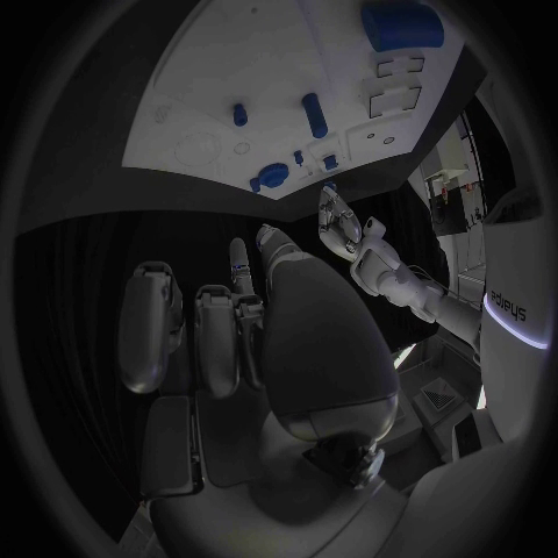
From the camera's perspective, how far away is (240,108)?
110 millimetres

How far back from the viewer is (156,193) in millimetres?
213

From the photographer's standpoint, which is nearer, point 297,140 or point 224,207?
point 297,140

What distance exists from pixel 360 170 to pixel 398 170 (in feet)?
0.50

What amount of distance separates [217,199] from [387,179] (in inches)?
21.62

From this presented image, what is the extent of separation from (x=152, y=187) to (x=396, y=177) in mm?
681

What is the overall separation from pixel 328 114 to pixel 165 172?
9.47 inches

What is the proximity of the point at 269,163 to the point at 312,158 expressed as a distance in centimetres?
8.6

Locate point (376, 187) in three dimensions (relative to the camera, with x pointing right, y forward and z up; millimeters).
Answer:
(398, 501, 289)

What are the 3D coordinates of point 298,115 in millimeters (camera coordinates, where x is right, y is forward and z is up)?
(26, 139, 149)

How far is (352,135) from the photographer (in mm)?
192

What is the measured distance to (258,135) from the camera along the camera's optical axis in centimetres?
16.1

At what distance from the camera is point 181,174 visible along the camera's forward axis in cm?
20.1

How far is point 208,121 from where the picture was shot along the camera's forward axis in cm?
12.9

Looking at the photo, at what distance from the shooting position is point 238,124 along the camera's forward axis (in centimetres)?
11.8

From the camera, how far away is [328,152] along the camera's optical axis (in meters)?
0.24

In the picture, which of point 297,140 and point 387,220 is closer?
point 297,140

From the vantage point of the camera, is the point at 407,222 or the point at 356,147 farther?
the point at 407,222

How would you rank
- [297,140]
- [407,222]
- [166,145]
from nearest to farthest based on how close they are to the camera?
1. [166,145]
2. [297,140]
3. [407,222]

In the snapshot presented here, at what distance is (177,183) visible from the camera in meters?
0.21

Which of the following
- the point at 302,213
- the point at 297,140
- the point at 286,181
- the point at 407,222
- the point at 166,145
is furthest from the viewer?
the point at 407,222

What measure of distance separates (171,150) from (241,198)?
238 mm

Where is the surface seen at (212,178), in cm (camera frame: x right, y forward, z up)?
(-11.4, 24.3, 14.4)
